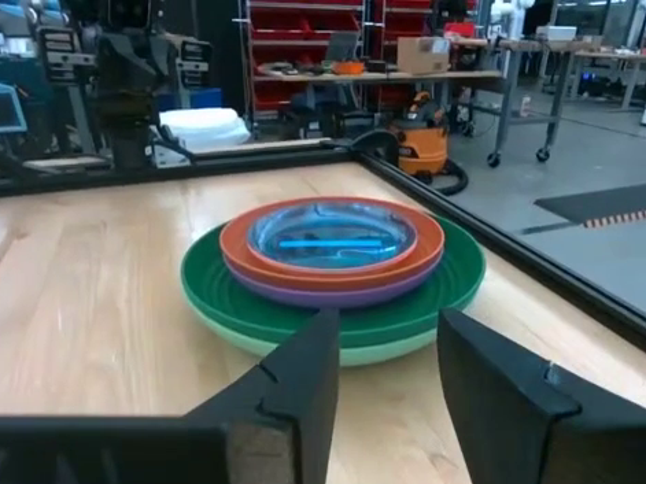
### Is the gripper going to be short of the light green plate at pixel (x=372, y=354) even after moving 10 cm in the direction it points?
yep

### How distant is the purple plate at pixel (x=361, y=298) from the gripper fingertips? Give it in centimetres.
22.7 cm

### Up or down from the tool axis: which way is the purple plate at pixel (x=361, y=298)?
down

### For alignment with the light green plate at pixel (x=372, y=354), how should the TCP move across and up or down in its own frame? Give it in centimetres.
right: 0.8 cm / down: 11.1 cm

